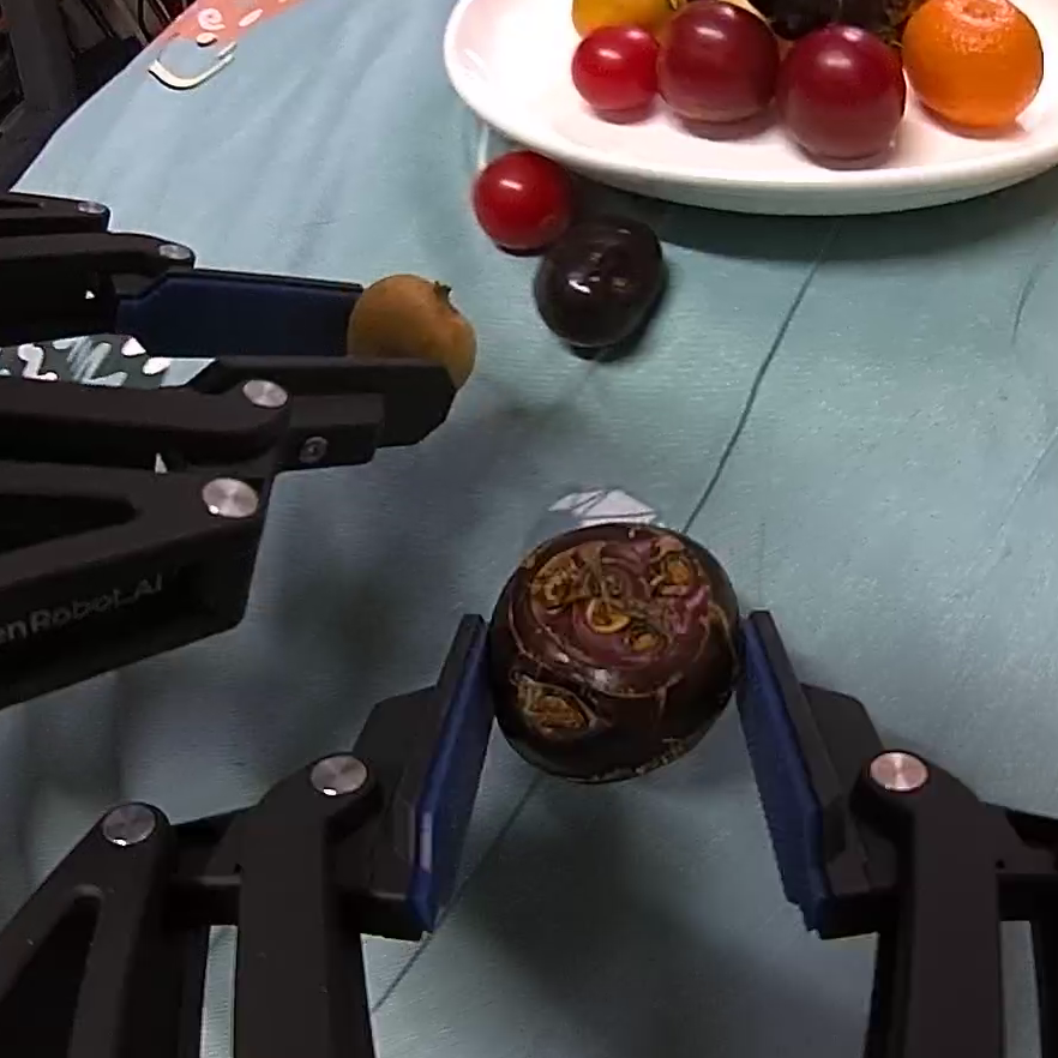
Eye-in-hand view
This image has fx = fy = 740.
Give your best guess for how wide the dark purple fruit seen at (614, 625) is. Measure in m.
0.04 meters

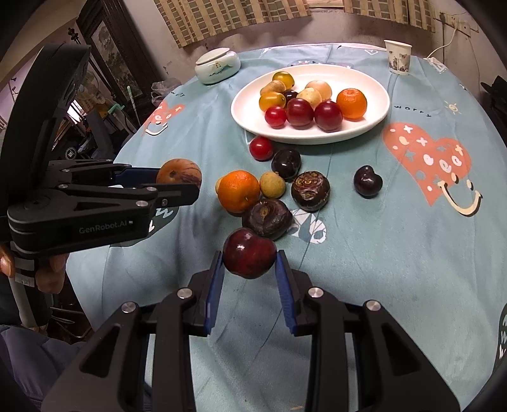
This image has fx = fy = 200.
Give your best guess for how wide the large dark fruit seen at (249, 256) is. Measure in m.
0.03 meters

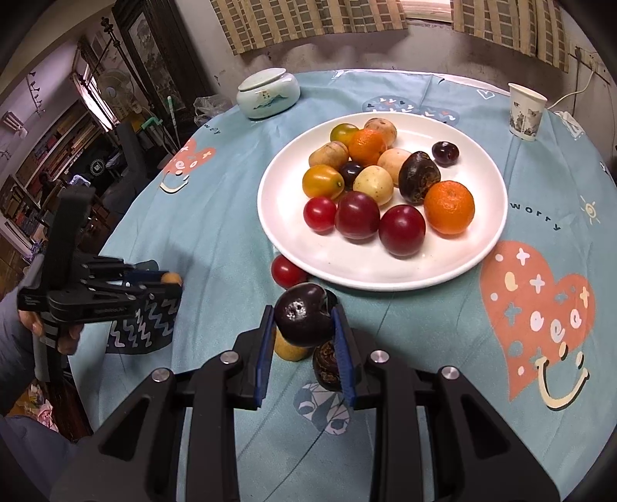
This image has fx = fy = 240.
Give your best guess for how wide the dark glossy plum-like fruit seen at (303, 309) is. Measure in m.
0.03 meters

